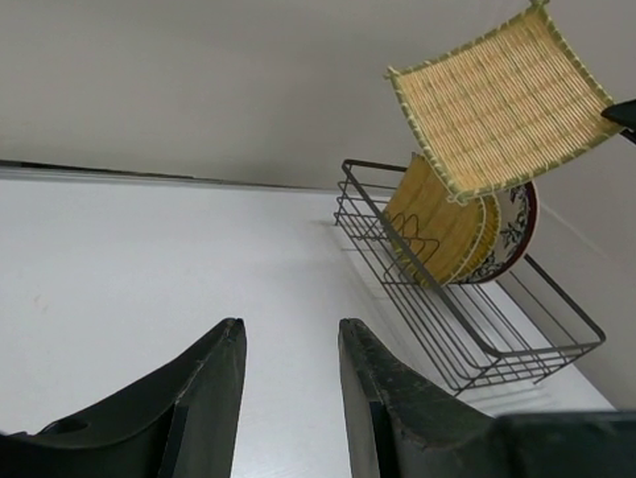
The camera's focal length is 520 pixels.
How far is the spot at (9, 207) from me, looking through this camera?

The z-distance from the camera to the spot at (9, 207) is 61.0 cm.

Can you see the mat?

yes

